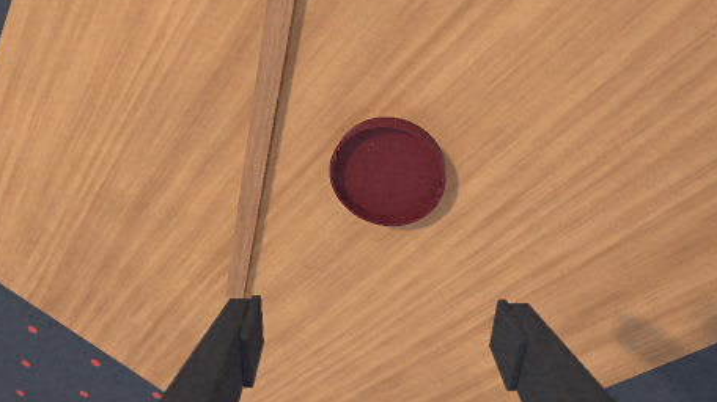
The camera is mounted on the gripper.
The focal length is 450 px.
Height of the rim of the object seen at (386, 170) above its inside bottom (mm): 7
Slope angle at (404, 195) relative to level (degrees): 0
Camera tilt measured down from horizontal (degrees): 55
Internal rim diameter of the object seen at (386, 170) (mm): 53
